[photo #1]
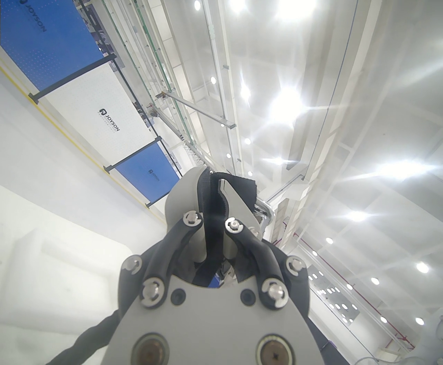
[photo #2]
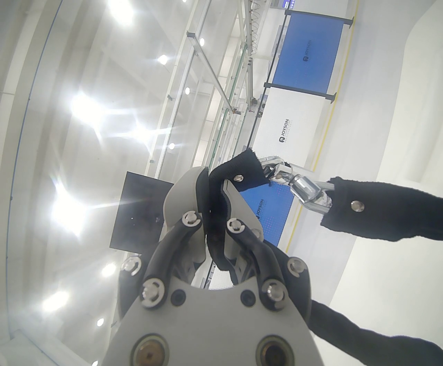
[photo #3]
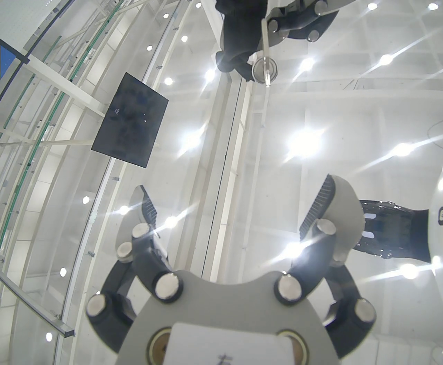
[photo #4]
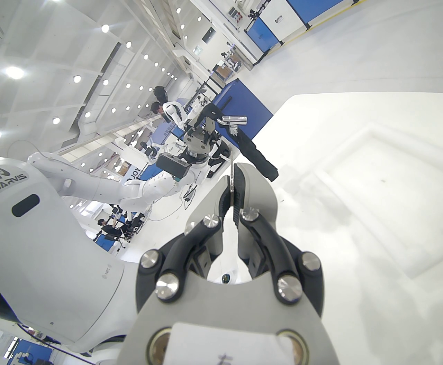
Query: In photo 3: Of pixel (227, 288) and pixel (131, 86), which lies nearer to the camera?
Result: Pixel (227, 288)
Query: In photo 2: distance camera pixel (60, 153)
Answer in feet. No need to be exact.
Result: Roughly 9 ft
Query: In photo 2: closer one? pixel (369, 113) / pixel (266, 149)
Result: Pixel (369, 113)
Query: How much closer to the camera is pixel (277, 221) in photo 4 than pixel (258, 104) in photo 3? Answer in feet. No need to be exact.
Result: 11 ft
